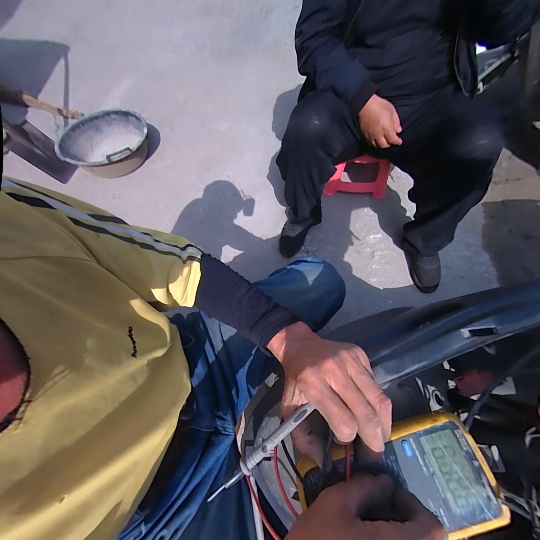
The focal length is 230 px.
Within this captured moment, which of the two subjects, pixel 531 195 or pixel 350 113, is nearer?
pixel 350 113

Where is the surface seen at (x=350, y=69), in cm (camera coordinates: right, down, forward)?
(21.0, -52.5, 60.6)

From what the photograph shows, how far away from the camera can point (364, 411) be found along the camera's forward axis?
20.0cm

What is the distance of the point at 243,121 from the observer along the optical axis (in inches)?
49.75

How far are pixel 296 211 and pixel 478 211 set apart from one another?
0.884 m

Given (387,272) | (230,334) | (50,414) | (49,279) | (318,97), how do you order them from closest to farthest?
(50,414) < (49,279) < (230,334) < (318,97) < (387,272)

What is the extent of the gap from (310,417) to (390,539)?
0.100 m

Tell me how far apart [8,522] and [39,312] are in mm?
132

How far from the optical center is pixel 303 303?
51.9cm

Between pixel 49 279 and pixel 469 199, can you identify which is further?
pixel 469 199

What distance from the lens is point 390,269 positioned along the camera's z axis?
96.1 centimetres

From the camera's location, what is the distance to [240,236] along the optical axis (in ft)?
3.442

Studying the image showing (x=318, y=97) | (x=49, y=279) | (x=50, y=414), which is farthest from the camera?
(x=318, y=97)

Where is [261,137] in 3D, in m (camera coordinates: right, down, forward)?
(-0.045, -0.713, 1.243)

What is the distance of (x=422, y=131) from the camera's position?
67.1cm

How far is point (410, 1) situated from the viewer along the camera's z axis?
22.13 inches

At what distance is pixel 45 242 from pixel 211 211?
971mm

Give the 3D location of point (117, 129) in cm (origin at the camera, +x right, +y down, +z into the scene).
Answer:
(-85.7, -79.1, 130.6)

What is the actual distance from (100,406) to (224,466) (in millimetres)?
327

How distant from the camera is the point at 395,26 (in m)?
0.524

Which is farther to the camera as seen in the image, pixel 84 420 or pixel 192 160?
pixel 192 160

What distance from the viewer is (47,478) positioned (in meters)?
0.172

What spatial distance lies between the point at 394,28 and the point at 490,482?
821 mm
